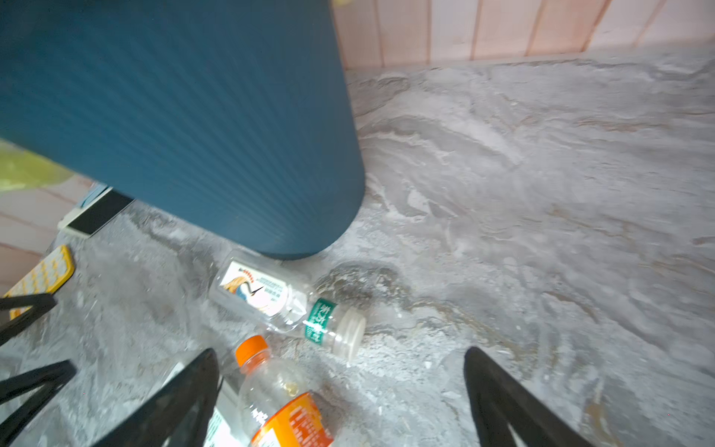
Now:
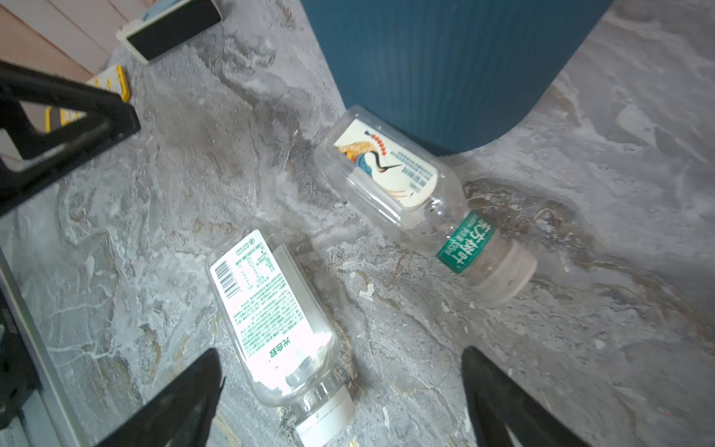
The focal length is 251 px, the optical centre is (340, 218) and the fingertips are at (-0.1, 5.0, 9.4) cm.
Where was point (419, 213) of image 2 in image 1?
[281, 316]
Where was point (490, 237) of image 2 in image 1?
[329, 316]
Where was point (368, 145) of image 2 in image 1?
[242, 278]
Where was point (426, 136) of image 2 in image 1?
[290, 251]
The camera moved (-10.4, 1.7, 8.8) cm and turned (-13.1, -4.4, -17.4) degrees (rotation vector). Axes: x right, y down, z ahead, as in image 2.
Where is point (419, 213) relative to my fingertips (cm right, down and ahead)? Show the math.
Same point in image 1: (281, 316)
Lens distortion: small
Corrected for the turn = (281, 316) rotated by (13.1, 4.4, 17.4) degrees = (287, 237)
Parallax in x = 287 - 419 = -132 px
Pixels from centre = 287 - 340 = -53 px
Depth = (focal length * move right - pixels from centre * move ahead) / parallax = (251 * (-10.4) - (-53) * 8.8) / (-132) = (-2610.4 - (-466.4)) / (-132) = -2144 / (-132) = 16.2 cm
Right of the camera = (x - centre x) * depth / focal length = (419 - 340) * 16.2 / 251 = 5.1 cm
Down from the camera = (y - centre y) * depth / focal length = (213 - 218) * 16.2 / 251 = -0.3 cm
From the fingertips = (right, down, depth) - fingertips = (5.1, -0.3, 16.2) - (-0.1, 5.0, 9.4) = (5.2, -5.3, 6.8) cm
If I closed now, would that point be between the fingertips? no
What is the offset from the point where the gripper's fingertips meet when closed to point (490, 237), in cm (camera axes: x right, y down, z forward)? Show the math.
Same point in image 1: (329, 316)
Lens distortion: small
Corrected for the turn = (329, 316) rotated by (13.1, 4.4, 17.4) degrees = (329, 250)
Parallax in x = 329 - 490 = -161 px
Pixels from centre = 329 - 340 = -11 px
Depth = (focal length * move right - pixels from centre * move ahead) / parallax = (251 * (-10.4) - (-11) * 8.8) / (-161) = (-2610.4 - (-96.8)) / (-161) = -2513.6 / (-161) = 15.6 cm
Right of the camera = (x - centre x) * depth / focal length = (490 - 340) * 15.6 / 251 = 9.3 cm
Down from the camera = (y - centre y) * depth / focal length = (237 - 218) * 15.6 / 251 = 1.2 cm
From the fingertips = (right, down, depth) - fingertips = (9.3, 1.2, 15.6) - (-0.1, 5.0, 9.4) = (9.4, -3.8, 6.2) cm
If I closed now, would that point be between the fingertips? no
